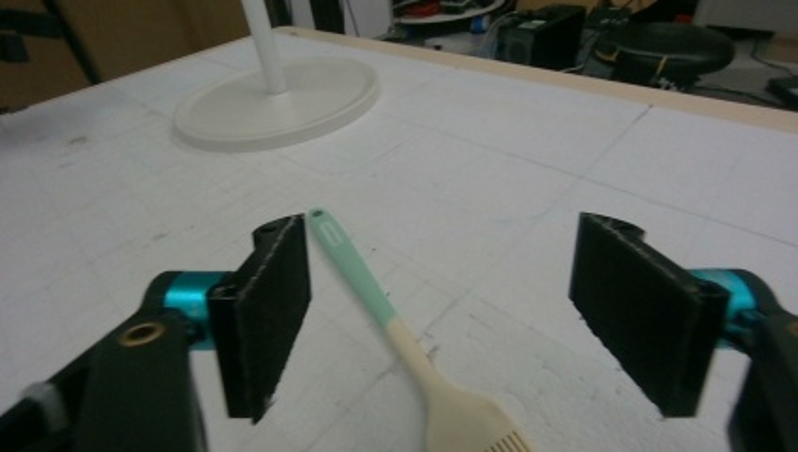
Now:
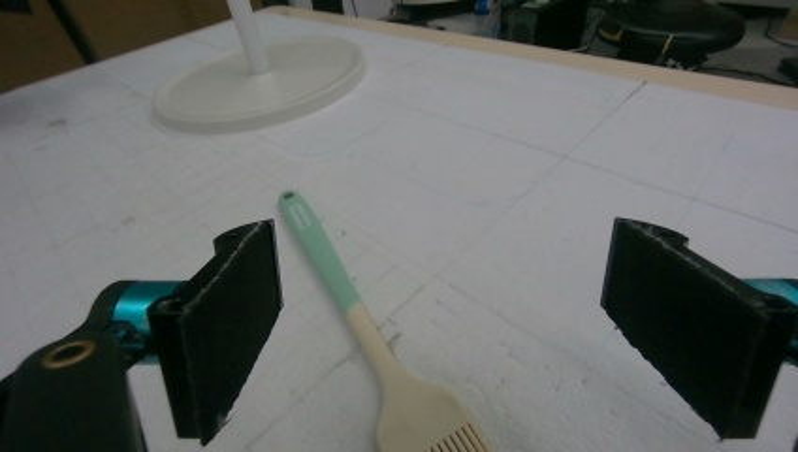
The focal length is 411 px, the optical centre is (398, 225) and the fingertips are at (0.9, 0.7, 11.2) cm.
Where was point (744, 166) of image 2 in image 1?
[751, 187]
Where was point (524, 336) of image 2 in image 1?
[556, 348]
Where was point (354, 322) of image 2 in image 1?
[393, 335]
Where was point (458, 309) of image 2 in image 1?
[491, 323]
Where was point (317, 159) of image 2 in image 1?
[340, 177]
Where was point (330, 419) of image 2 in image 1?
[377, 428]
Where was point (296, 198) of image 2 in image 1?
[325, 216]
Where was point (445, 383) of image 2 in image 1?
[485, 393]
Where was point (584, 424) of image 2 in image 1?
[621, 432]
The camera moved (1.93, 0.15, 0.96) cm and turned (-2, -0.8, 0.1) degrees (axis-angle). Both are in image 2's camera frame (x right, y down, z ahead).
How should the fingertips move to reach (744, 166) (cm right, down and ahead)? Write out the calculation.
Same point in image 1: (751, 187)
Lens distortion: small, but the shift is too small to rely on once the turn is undone
Depth by eye ≈ 22.7 cm
Right of the camera ≈ 19.3 cm
Down from the camera ≈ -3.3 cm
Offset = (right, down, depth) - fingertips = (19.3, -3.3, 22.7) - (0.9, 0.7, 11.2) = (18.4, -4.0, 11.5) cm
Between the fingers? no
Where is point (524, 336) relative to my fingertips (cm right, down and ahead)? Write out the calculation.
Same point in image 1: (556, 348)
Lens distortion: small
Corrected for the turn = (556, 348) rotated by (2, 0.8, -0.1) degrees = (561, 333)
Parallax in x = 561 - 524 = 37 px
Pixels from centre = 561 - 398 = 163 px
Depth = (focal length × move right - pixels from centre × move ahead) / parallax = (411 × 1.93 - 163 × 0.96) / 37 = (793.23 - 156.48) / 37 = 636.75 / 37 = 17.2 cm
Right of the camera = (x - centre x) × depth / focal length = (524 - 398) × 17.2 / 411 = 5.3 cm
Down from the camera = (y - centre y) × depth / focal length = (336 - 225) × 17.2 / 411 = 4.6 cm
Offset = (right, down, depth) - fingertips = (5.3, 4.6, 17.2) - (0.9, 0.7, 11.2) = (4.4, 3.9, 6.0) cm
Between the fingers? no
